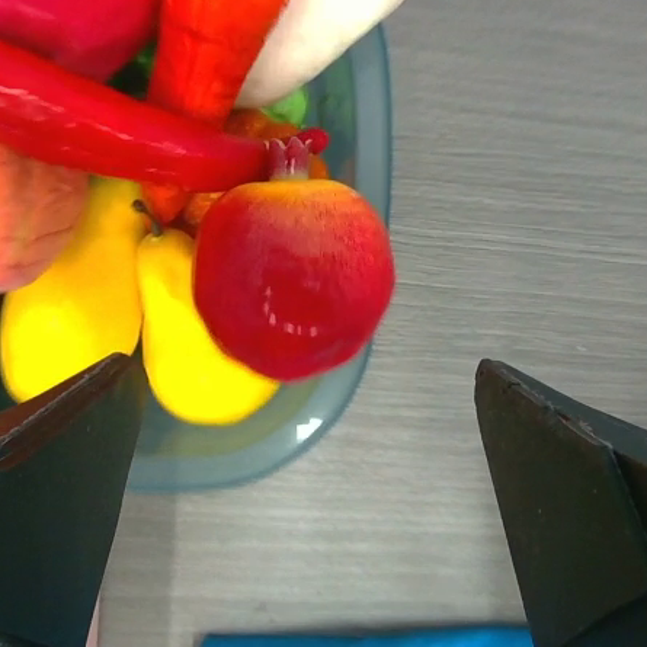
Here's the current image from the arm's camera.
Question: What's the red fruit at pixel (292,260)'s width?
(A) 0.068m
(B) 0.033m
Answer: A

